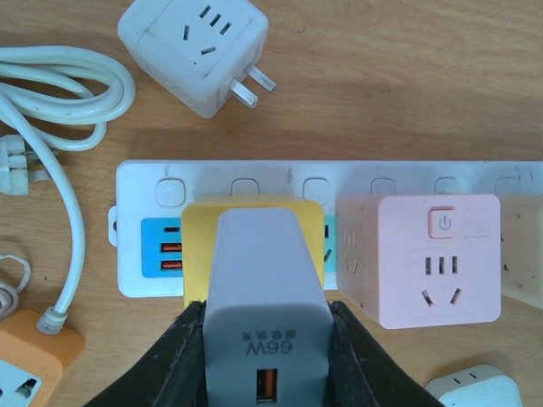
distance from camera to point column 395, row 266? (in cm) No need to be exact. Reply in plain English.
The z-distance from the camera to point column 395, row 266 is 15cm.
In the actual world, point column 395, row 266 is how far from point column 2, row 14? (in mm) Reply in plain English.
Going straight from point column 395, row 266 to point column 2, row 14 covers 267mm.
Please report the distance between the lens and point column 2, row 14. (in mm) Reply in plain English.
From the viewpoint of this photo, point column 2, row 14 is 209mm away.
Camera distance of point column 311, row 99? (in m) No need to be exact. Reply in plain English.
Along the camera's viewing axis, point column 311, row 99 is 0.24m out.
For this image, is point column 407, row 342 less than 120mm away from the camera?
no
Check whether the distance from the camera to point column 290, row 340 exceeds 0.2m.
no
